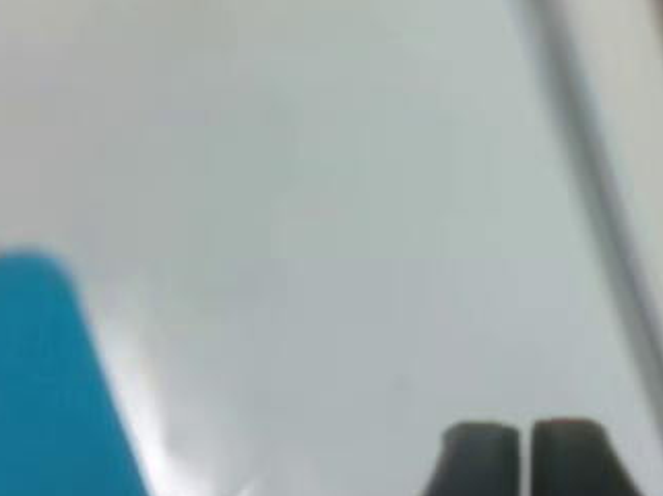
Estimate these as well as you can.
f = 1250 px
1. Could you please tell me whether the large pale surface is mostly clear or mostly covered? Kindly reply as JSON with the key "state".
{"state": "mostly clear"}
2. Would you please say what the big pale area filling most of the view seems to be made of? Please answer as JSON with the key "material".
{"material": "a smooth, slightly shiny panel, exact material unclear"}
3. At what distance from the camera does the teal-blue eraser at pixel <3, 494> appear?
About 9.8 inches.
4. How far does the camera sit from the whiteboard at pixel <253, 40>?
About 12.5 inches.
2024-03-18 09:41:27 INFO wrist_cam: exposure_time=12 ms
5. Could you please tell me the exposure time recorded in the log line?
It is 12 ms.
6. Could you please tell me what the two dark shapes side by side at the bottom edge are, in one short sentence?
They appear to be the tips of the gripper's fingers.
